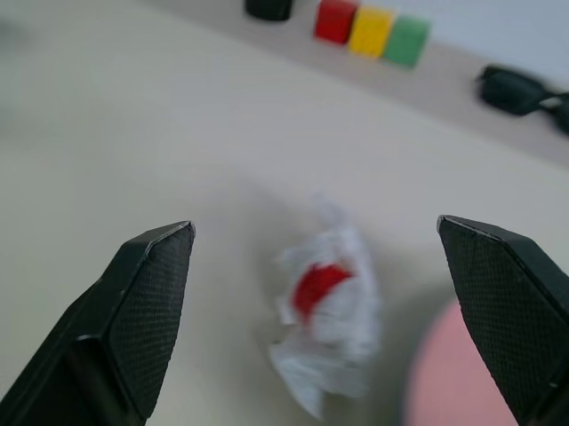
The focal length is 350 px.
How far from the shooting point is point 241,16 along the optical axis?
0.429 meters

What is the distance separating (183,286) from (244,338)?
77mm

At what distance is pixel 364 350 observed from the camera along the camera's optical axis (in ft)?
0.478

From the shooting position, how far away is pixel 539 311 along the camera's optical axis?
0.202ft

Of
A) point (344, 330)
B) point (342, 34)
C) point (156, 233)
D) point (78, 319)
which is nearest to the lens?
point (78, 319)

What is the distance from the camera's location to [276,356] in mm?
154

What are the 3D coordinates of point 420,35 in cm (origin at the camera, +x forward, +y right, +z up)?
(38.5, 15.3, 19.6)

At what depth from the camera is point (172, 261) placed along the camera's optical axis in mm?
84

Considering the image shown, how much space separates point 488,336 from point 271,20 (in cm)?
45.1

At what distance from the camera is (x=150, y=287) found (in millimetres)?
71

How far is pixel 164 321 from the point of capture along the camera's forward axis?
0.252 feet

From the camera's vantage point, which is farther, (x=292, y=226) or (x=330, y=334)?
(x=292, y=226)

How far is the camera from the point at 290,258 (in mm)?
181

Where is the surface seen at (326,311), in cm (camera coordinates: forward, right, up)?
(14.8, 1.9, -4.1)

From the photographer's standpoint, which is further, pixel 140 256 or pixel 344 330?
pixel 344 330

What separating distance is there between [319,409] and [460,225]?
98mm

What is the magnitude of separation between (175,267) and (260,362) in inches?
3.36

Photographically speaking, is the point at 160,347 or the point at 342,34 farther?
the point at 342,34

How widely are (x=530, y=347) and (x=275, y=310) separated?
0.121m

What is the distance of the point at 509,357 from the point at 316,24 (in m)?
0.422

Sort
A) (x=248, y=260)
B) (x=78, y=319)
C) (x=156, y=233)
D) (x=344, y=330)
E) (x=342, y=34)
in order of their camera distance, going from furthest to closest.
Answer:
1. (x=342, y=34)
2. (x=248, y=260)
3. (x=344, y=330)
4. (x=156, y=233)
5. (x=78, y=319)

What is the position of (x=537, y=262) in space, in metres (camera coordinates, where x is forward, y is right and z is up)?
(0.067, 0.049, -0.010)

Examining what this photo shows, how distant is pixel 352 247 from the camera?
0.160m
